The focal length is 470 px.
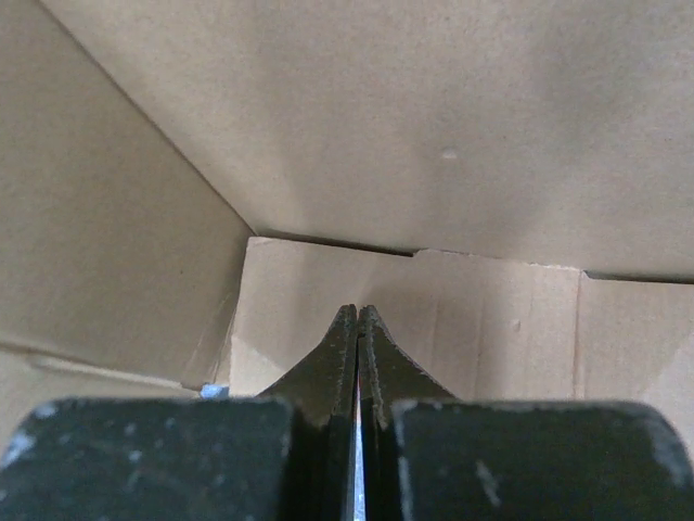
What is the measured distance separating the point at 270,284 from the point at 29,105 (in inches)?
3.92

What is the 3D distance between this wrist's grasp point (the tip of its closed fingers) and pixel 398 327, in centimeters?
2.1

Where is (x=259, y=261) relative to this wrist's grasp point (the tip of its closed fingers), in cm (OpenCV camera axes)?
(-3.7, -1.7, 2.9)

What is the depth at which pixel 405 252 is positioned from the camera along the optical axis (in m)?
0.173

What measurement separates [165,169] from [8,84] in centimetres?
4.4

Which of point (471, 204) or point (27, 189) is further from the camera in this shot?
point (471, 204)

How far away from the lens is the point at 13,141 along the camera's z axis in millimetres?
90

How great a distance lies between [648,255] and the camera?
5.39 inches

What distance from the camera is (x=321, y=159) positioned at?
12.1cm

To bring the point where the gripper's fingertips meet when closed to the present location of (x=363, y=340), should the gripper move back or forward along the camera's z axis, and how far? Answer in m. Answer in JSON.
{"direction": "back", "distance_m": 0.036}

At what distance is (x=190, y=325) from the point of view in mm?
159

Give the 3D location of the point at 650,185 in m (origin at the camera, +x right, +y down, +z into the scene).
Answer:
(0.069, -0.017, 0.104)

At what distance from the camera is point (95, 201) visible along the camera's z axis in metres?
0.112

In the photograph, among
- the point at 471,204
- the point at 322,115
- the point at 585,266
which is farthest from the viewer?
the point at 585,266

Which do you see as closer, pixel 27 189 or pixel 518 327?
pixel 27 189

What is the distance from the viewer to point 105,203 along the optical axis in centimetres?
11.4

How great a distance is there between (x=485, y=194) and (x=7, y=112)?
0.105 meters

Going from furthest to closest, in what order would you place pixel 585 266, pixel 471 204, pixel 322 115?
1. pixel 585 266
2. pixel 471 204
3. pixel 322 115

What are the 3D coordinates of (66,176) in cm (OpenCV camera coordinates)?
(-6.0, -1.8, 10.3)

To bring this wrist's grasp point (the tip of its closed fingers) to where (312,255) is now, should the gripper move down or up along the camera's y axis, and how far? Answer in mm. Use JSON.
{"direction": "up", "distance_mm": 19}

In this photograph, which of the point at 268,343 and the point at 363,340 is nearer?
the point at 363,340

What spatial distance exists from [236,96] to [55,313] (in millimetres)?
67

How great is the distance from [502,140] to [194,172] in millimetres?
86

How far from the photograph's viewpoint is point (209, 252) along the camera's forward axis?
0.518 ft

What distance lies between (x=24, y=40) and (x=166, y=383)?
4.25 inches

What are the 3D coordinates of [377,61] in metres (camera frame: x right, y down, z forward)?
(0.006, -0.036, 0.085)

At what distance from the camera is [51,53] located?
0.290 feet
